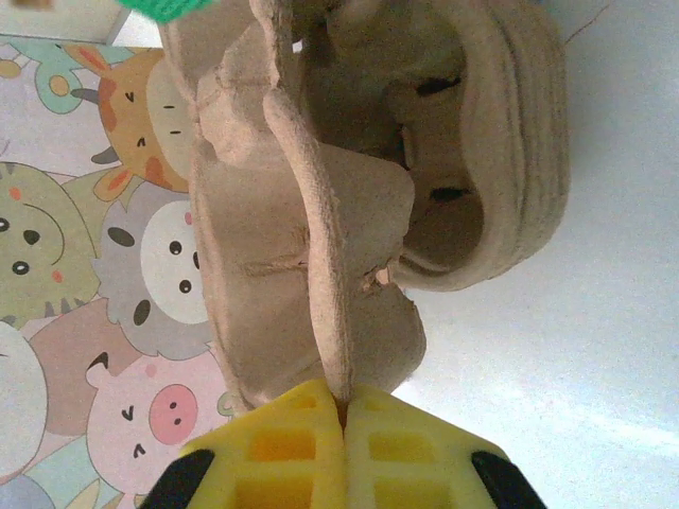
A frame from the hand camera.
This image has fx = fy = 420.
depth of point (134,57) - 0.15 m.
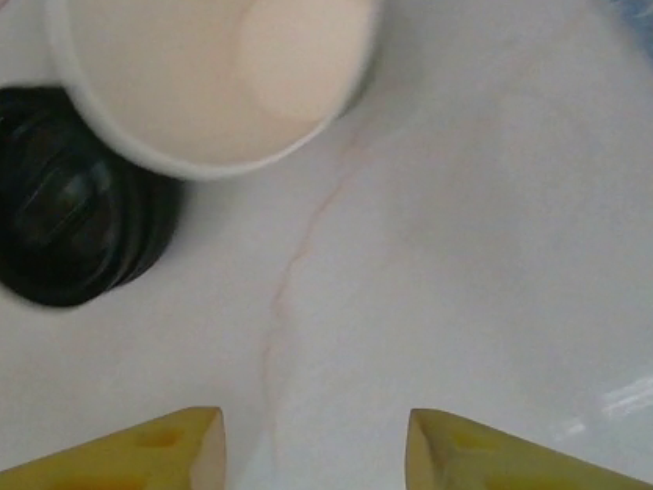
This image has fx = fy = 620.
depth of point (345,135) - 0.26 m.
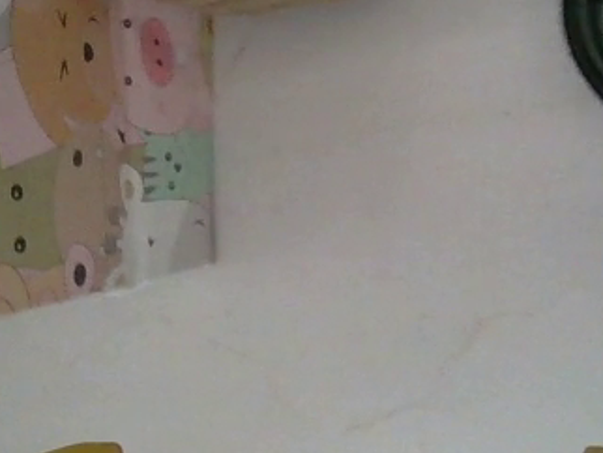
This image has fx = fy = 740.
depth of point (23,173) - 0.25 m.
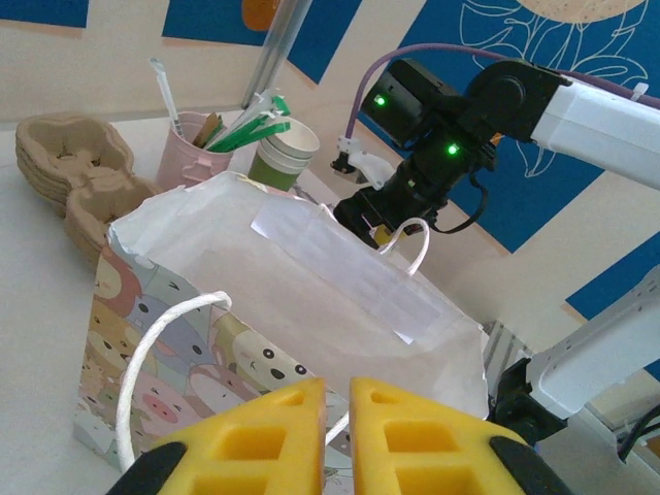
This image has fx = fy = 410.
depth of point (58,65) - 0.58 m.
